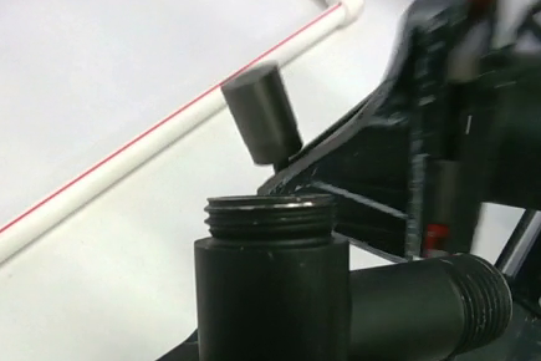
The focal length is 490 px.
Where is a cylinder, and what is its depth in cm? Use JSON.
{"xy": [256, 97], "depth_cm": 21.0}
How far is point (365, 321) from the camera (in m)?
0.08
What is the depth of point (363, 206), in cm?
21.2
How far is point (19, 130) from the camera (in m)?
0.46
